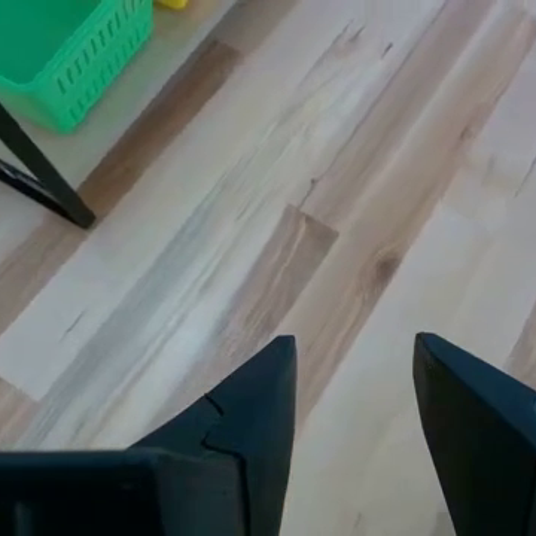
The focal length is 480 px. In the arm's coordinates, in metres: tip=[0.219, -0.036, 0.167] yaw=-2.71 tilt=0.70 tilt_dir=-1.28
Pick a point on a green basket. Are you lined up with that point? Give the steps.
Green basket: at (29, 32)
Spot straight below the gripper: (294, 411)
Gap right in the picture ~ -0.180 m
Gap up in the picture ~ 0.238 m
Picture right, in the arm's axes = (cos(yaw), sin(yaw)) = (cos(-2.71), sin(-2.71)) = (-0.908, -0.418)
Picture up, in the arm's axes = (-sin(yaw), cos(yaw)) = (0.418, -0.908)
Move = gap right * picture right + gap up * picture up = -0.180 * (-0.908, -0.418) + 0.238 * (0.418, -0.908) = (0.263, -0.141) m
Target = tip + move = (0.219, -0.036) + (0.263, -0.141) = (0.482, -0.177) m
Length of the move = sqrt(0.263**2 + (-0.141)**2) = 0.298 m
Lined up (within 0.02 m)? 0.298 >= 0.02, so no
